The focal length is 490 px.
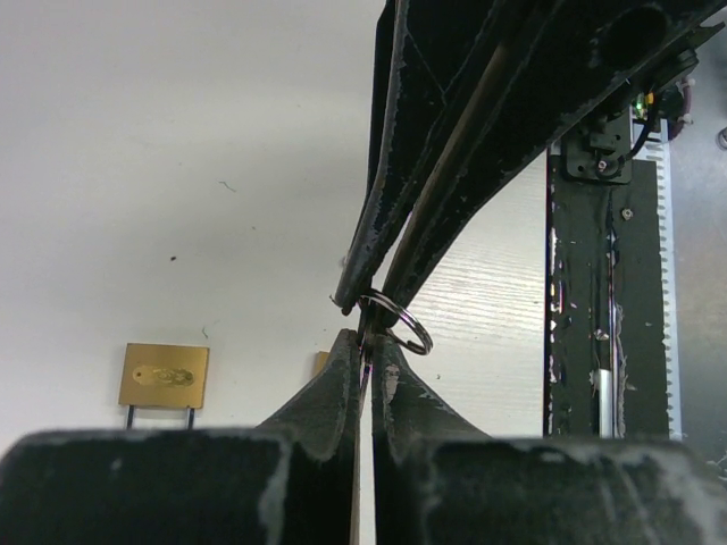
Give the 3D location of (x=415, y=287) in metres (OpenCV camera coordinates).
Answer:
(0.012, 0.003, 0.111)

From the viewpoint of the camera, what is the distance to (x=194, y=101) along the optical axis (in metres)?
0.47

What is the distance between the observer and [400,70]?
0.08 meters

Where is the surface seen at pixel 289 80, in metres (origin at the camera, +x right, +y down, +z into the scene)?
(-0.073, -0.191, 0.488)

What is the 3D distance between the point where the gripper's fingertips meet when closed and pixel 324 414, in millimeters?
66

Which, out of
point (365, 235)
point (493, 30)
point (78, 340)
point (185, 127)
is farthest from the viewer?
point (185, 127)

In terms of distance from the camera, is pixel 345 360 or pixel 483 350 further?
pixel 483 350

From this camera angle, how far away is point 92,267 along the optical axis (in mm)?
435

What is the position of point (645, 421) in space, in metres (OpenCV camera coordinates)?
(0.259, 0.137, 0.441)

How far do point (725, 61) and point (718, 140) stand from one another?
99mm

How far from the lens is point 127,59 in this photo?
479 mm

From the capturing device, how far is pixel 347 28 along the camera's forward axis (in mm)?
505

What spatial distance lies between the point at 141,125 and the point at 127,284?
0.500ft

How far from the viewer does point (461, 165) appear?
0.09 m

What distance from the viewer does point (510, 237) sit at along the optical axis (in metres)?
0.47

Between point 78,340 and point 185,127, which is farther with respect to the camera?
point 185,127

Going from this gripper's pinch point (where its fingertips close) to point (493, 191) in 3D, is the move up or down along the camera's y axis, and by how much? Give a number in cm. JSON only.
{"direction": "up", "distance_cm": 3.4}

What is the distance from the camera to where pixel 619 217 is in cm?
48.1

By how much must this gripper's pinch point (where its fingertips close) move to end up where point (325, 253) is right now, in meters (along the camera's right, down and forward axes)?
(-0.036, -0.036, 0.304)

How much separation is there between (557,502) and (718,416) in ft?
1.77

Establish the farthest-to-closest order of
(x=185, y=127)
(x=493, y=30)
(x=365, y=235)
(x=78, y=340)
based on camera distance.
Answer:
(x=185, y=127) → (x=78, y=340) → (x=365, y=235) → (x=493, y=30)

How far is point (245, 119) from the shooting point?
0.47m

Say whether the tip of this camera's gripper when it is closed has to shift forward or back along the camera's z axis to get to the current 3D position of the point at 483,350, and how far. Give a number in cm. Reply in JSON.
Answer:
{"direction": "forward", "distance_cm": 29.7}

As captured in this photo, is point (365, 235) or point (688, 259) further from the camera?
point (688, 259)

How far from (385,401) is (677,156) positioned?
0.55m

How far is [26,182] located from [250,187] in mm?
199

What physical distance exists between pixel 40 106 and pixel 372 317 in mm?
487
